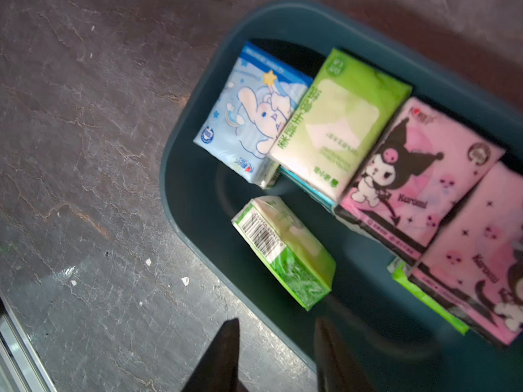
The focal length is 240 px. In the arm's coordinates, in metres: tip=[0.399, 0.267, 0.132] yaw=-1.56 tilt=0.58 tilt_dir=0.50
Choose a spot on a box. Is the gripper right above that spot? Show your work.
Box: at (171, 179)
Spot straight below the gripper: (303, 285)
Offset right in the image: about -0.095 m
Offset up in the image: about 0.065 m
Image right, in the arm's axes = (cos(yaw), sin(yaw)) = (cos(-1.56), sin(-1.56)) = (0.011, -1.000)
Image up, in the arm's axes = (-sin(yaw), cos(yaw)) = (1.000, 0.011)
Move = offset right * image right + offset up * image up = -0.095 * (0.011, -1.000) + 0.065 * (1.000, 0.011) = (0.064, 0.096) m
Target = tip + move = (0.399, 0.267) + (0.064, 0.096) = (0.463, 0.363) m
Distance to move = sqrt(0.064^2 + 0.096^2) = 0.115 m
Lined up (within 0.02 m)? 0.115 >= 0.02, so no
